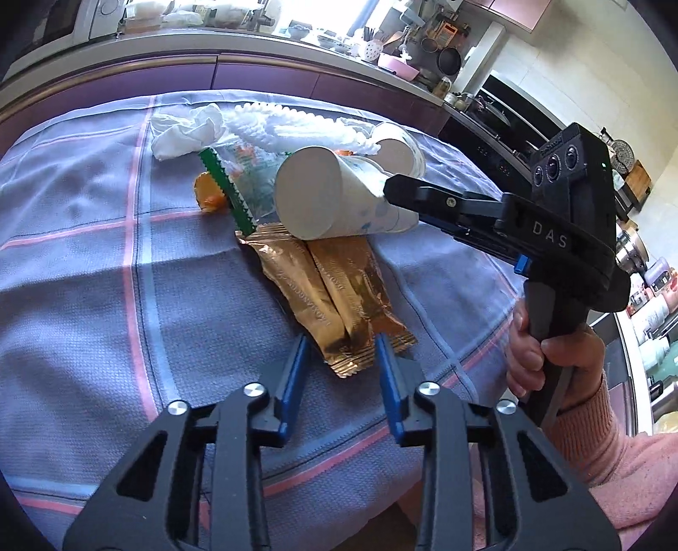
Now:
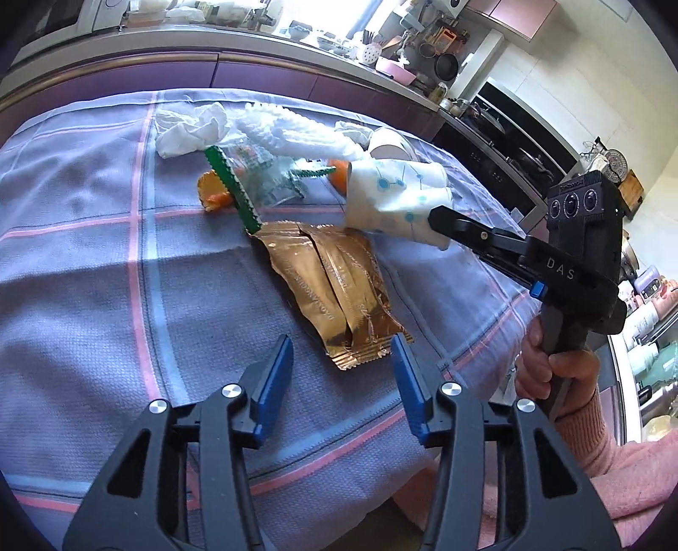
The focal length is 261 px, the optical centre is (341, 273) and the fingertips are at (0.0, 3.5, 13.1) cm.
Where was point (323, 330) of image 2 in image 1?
[320, 336]
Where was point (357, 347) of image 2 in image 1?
[357, 352]
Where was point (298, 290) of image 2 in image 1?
[291, 295]
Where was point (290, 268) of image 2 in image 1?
[282, 273]
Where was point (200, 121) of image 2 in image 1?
[196, 122]
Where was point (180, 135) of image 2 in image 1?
[175, 137]
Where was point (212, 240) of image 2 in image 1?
[206, 242]
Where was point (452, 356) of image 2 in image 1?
[459, 356]
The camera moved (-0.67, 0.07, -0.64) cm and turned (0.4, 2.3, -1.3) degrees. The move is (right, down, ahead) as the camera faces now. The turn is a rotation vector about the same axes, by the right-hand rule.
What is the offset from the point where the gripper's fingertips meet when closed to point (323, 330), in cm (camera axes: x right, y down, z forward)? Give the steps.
In image 1: (320, 336)
Lens distortion: small
Corrected for the turn = (320, 336) rotated by (-0.4, -2.3, 1.3) degrees = (308, 338)
Shift in x = 308 - 323 = -15 px
Pixels from centre = 308 - 341 = -33 px
Depth = (focal length * move right - pixels from centre * move ahead) / shift = (261 * (-0.67) - (-33) * (-0.64)) / (-15) = (-174.87 - 21.12) / (-15) = -195.99 / (-15) = 13.1 cm
Right of the camera = (x - centre x) * depth / focal length = (323 - 341) * 13.1 / 261 = -0.9 cm
Down from the camera = (y - centre y) * depth / focal length = (330 - 273) * 13.1 / 261 = 2.9 cm
Offset = (right, down, depth) - fingertips = (-0.9, 2.9, 13.1) - (0.0, 3.5, 13.1) = (-0.9, -0.6, 0.0) cm
Would closing now pinch that exact spot? yes
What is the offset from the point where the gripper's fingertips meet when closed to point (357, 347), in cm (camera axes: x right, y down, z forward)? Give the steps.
In image 1: (357, 352)
Lens distortion: small
Corrected for the turn = (357, 352) rotated by (-0.4, -2.3, 1.3) degrees = (345, 354)
Shift in x = 345 - 357 = -12 px
Pixels from centre = 345 - 341 = 4 px
Depth = (focal length * move right - pixels from centre * move ahead) / shift = (261 * (-0.67) - 4 * (-0.64)) / (-12) = (-174.87 - (-2.56)) / (-12) = -172.31 / (-12) = 14.4 cm
Right of the camera = (x - centre x) * depth / focal length = (357 - 341) * 14.4 / 261 = 0.9 cm
Down from the camera = (y - centre y) * depth / focal length = (347 - 273) * 14.4 / 261 = 4.1 cm
Offset = (right, down, depth) - fingertips = (0.9, 4.1, 14.4) - (0.0, 3.5, 13.1) = (0.9, 0.6, 1.3) cm
Would closing now pinch that exact spot? maybe
